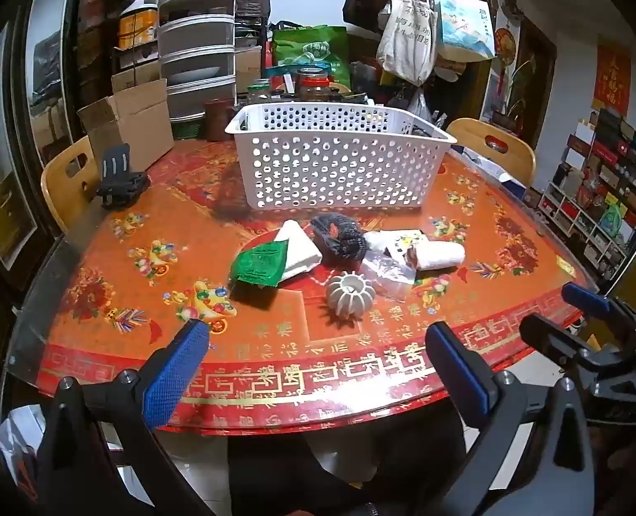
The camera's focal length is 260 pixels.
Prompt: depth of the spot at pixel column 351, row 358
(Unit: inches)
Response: 8.2

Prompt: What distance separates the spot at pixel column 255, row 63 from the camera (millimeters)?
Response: 858

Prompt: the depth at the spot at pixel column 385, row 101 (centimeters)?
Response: 108.1

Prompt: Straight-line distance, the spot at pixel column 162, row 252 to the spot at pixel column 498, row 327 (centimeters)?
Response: 41.2

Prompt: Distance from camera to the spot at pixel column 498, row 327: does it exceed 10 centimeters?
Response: yes

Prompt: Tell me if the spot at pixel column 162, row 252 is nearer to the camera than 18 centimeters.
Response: no

